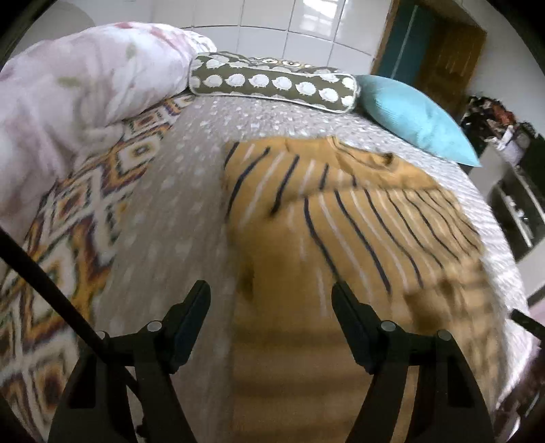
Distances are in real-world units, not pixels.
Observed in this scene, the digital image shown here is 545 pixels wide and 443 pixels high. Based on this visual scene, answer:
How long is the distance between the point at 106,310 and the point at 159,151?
0.236 m

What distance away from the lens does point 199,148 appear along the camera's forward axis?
285mm

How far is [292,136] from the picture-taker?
1.138ft

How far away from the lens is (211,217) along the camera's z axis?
212 mm

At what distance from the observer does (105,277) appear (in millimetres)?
153

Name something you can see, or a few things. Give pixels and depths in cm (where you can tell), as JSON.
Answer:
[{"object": "mustard yellow sweater", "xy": [340, 218], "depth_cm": 21.0}, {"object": "teal pillow", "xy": [415, 119], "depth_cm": 37.9}, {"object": "grey dotted bedspread", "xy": [191, 190], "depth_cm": 23.0}, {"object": "brown sheep-print bolster", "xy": [272, 83], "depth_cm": 38.9}, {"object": "pink floral duvet", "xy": [75, 102]}, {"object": "patterned blanket", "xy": [68, 238]}]

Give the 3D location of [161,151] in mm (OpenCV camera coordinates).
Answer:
(-167, -118, 272)

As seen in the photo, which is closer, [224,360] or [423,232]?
[224,360]

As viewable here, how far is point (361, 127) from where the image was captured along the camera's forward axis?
1.453 ft

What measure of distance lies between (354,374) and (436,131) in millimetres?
592

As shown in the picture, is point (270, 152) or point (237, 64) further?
point (237, 64)

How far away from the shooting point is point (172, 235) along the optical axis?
0.190 m

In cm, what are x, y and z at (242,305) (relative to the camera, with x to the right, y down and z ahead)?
(-2.3, 6.1, 15.9)

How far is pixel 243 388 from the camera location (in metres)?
0.118

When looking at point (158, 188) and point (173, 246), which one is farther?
point (158, 188)

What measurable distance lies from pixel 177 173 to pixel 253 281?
17.4 centimetres

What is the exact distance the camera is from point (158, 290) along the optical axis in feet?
0.513

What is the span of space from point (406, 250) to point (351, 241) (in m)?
0.072
